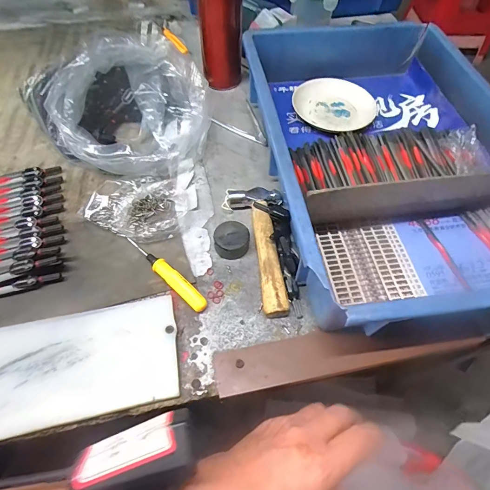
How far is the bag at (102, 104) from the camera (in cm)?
43.6
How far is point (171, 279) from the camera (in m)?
0.335
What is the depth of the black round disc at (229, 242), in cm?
36.6
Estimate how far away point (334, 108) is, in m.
0.495
